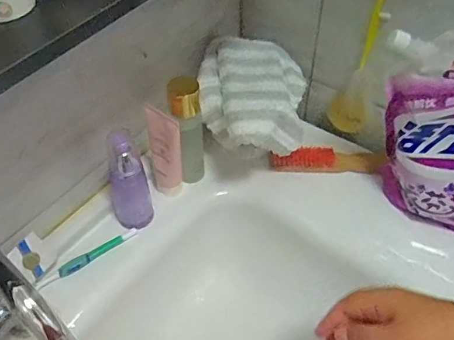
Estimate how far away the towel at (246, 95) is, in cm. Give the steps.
Edge pixels: (255, 39), (255, 154)
Real size ≈ 16.2 cm
Size in the image = 154 − 39 = 115 px
Focal length ≈ 460 px
Depth = focal length × real size ÷ size in the image = 460 × 16.2 ÷ 115 = 64.8 cm
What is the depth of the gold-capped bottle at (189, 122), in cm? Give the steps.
Edge pixels: (181, 75), (191, 183)
Real size ≈ 14.9 cm
Size in the image = √((191 − 181)² + (183 − 75)²) = 108 px
Depth = focal length × real size ÷ size in the image = 460 × 14.9 ÷ 108 = 63.5 cm
